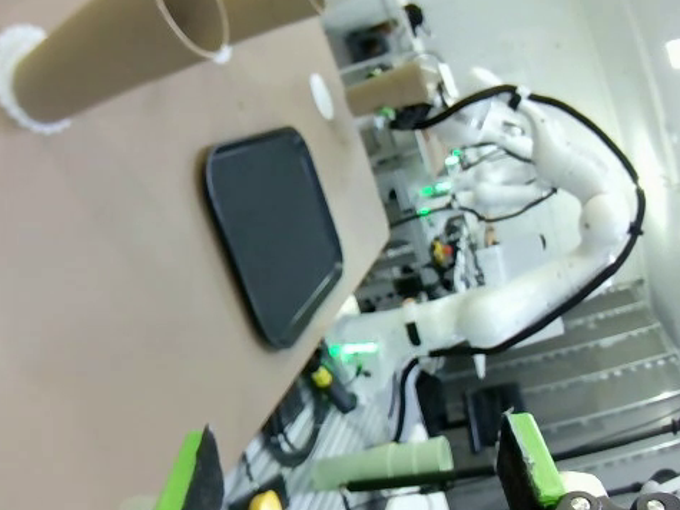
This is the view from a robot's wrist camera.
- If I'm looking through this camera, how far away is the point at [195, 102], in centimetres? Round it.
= 58
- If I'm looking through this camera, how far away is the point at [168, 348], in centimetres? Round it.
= 45
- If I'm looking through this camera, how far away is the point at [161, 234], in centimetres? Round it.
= 48
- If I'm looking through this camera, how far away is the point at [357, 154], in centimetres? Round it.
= 118
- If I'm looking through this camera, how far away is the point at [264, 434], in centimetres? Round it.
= 82
